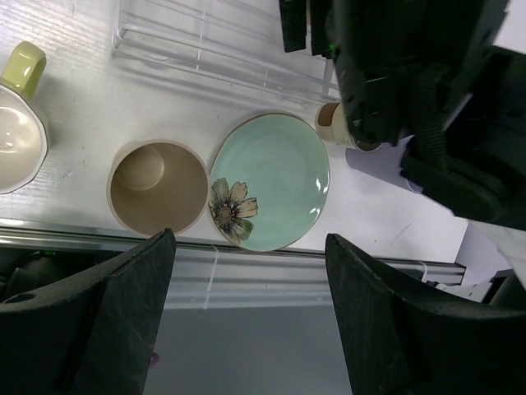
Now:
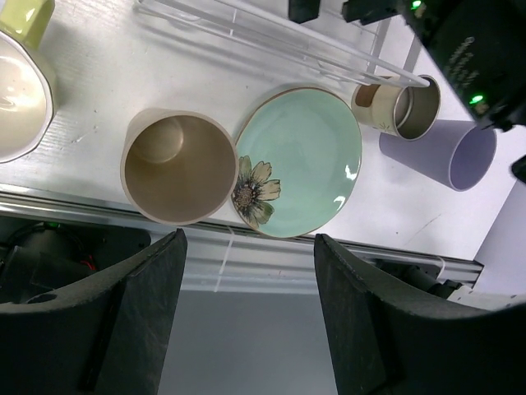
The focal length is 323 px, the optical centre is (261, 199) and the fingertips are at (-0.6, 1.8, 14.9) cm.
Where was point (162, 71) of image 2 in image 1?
[141, 106]
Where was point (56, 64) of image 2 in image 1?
[47, 110]
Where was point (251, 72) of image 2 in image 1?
[220, 102]
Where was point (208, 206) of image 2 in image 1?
[187, 221]
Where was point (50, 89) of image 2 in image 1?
[44, 129]
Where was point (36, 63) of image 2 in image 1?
[32, 110]
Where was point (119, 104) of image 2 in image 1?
[104, 139]
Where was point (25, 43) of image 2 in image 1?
[23, 94]
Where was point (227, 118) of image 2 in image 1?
[201, 144]
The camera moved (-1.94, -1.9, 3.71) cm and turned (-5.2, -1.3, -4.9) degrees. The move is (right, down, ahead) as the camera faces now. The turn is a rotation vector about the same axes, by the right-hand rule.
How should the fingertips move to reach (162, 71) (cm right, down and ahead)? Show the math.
Same point in image 1: (141, 106)
Lens distortion: small
Corrected for the turn = (141, 106) rotated by (5.2, 1.3, 4.9) degrees = (155, 64)
Disparity in x = 155 − 162 = -7 px, too small to triangulate
Depth ≈ 32.2 cm
Right of the camera ≈ -10.0 cm
Down from the camera ≈ -12.9 cm
Offset = (right, down, depth) − fingertips = (-10.0, -12.9, 32.2) − (-0.6, 1.8, 14.9) = (-9.4, -14.7, 17.3) cm
Between the fingers? no
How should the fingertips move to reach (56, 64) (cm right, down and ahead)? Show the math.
Same point in image 1: (47, 110)
Lens distortion: small
Corrected for the turn = (47, 110) rotated by (5.2, 1.3, 4.9) degrees = (60, 61)
Disparity in x = 60 − 56 = 4 px, too small to triangulate
Depth ≈ 28.3 cm
Right of the camera ≈ -18.3 cm
Down from the camera ≈ -12.0 cm
Offset = (right, down, depth) − fingertips = (-18.3, -12.0, 28.3) − (-0.6, 1.8, 14.9) = (-17.7, -13.8, 13.4) cm
Between the fingers? no
